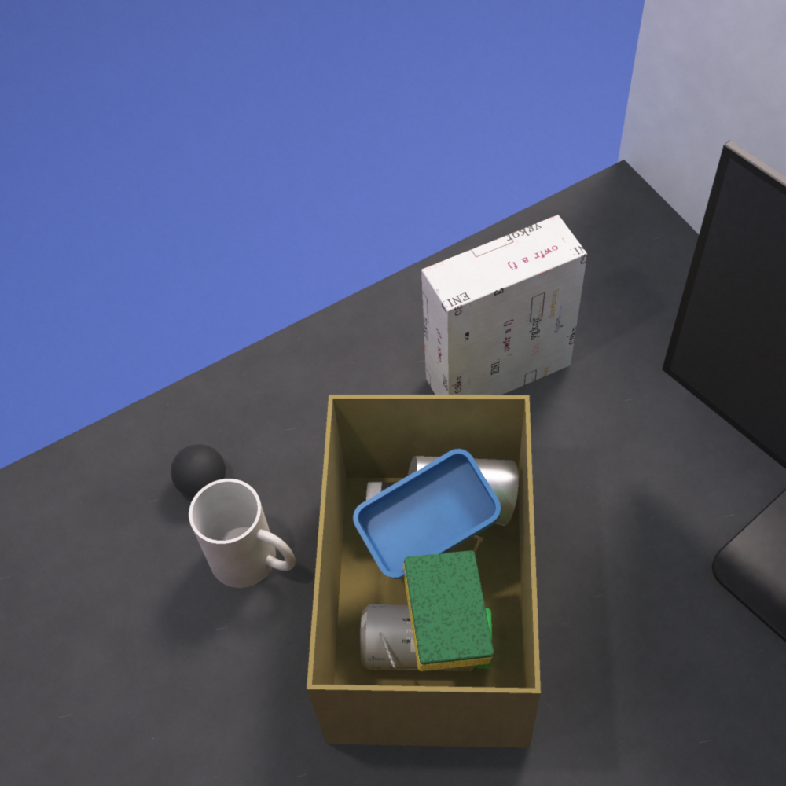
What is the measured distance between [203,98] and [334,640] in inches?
74.63

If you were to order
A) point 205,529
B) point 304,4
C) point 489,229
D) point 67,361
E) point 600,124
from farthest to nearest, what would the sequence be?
point 304,4 → point 600,124 → point 67,361 → point 489,229 → point 205,529

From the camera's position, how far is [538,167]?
8.374ft

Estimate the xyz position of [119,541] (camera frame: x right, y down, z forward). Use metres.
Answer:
(-0.302, 0.163, 1.242)

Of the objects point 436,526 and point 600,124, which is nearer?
point 436,526

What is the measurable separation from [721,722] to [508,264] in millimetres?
502

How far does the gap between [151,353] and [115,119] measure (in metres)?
0.706

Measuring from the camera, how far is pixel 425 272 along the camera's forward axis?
1160mm

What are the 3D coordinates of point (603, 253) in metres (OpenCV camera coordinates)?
(0.266, -0.177, 1.427)

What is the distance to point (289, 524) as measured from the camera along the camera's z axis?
124.3cm

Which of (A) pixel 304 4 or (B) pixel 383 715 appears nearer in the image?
(B) pixel 383 715

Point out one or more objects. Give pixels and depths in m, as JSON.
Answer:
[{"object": "sponge", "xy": [447, 611], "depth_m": 1.045}, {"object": "tray", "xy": [427, 512], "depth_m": 1.112}]

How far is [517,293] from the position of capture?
1.164 metres

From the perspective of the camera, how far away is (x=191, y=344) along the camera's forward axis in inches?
91.85

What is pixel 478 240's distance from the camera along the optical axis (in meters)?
1.449

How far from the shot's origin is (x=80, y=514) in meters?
1.262

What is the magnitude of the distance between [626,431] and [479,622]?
351 millimetres

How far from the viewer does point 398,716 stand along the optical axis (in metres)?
1.026
